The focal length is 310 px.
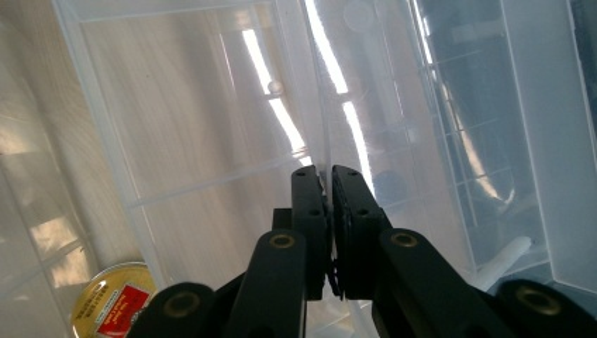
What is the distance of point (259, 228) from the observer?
0.282 metres

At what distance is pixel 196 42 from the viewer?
26.4cm

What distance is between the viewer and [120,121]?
24.3 centimetres

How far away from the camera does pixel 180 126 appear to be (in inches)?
10.19

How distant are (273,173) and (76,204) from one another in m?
0.158

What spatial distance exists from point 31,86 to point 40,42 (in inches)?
1.31

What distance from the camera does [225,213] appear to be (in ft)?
0.890

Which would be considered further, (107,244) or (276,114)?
(276,114)

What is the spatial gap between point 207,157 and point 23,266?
15.3 centimetres

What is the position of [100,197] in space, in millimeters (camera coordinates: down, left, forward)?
(23, 154, 238)

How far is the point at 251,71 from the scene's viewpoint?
0.919ft

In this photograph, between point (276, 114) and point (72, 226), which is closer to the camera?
point (72, 226)

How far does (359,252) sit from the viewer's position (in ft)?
0.267

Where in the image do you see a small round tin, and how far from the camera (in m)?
[116, 302], 0.219 m

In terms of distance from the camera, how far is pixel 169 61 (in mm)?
256

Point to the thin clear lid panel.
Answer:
(211, 106)

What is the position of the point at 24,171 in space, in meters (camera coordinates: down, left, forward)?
(0.002, 0.199, 0.222)
